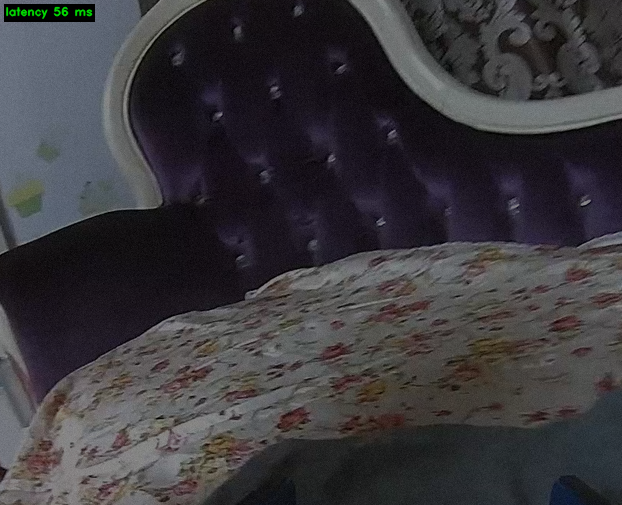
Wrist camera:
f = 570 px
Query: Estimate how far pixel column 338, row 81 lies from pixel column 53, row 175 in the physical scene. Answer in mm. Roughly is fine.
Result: 497
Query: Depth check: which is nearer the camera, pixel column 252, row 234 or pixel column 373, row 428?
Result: pixel column 373, row 428
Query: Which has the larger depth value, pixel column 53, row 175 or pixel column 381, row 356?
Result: pixel column 53, row 175
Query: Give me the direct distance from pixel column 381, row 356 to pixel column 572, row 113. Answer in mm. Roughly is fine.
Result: 371
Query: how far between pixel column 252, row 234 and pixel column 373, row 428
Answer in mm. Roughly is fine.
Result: 517
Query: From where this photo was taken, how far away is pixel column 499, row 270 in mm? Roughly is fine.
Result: 517
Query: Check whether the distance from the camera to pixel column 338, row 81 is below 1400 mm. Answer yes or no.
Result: yes
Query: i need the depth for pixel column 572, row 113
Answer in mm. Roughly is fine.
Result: 581
